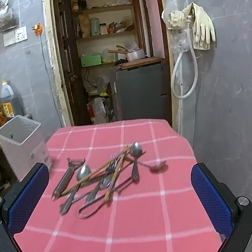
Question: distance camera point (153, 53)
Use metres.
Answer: 1.849 metres

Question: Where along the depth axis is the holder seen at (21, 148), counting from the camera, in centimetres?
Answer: 33.2 centimetres

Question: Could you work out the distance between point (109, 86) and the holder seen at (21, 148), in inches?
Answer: 65.8 inches

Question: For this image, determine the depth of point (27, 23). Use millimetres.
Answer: 724 millimetres

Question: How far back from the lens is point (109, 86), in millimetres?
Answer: 1921 millimetres

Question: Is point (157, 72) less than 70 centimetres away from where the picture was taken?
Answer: no

